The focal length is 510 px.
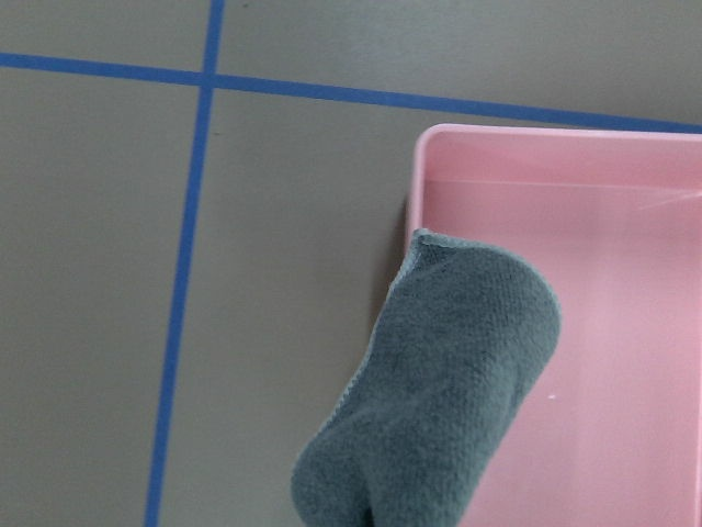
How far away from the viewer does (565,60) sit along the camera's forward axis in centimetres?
37.6

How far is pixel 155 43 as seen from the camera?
1.215 feet

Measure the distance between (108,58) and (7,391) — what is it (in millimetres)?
253

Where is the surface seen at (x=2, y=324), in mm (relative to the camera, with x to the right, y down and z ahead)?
(-254, 45, 367)

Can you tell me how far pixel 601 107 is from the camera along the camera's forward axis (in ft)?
1.234

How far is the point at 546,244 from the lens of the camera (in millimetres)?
371

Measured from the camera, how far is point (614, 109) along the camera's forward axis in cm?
37.6

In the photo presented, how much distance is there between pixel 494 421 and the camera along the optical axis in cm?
14.8

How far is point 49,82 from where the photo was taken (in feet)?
1.209

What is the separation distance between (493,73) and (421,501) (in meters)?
0.327

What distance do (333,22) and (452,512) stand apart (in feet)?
1.124

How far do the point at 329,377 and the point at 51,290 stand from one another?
21.2cm

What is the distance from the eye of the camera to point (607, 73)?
0.376 metres

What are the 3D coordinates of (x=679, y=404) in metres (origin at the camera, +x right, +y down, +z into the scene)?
(0.241, 0.105, 0.373)

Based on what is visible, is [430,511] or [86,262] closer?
[430,511]

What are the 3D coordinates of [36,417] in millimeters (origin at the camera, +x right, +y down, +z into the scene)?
(-229, 113, 367)

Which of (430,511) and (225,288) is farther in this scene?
(225,288)

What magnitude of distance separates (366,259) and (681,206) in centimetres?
23.6

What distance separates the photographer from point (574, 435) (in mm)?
371

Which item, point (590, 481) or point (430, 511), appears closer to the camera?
point (430, 511)

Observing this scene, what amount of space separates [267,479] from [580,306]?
26.1 cm
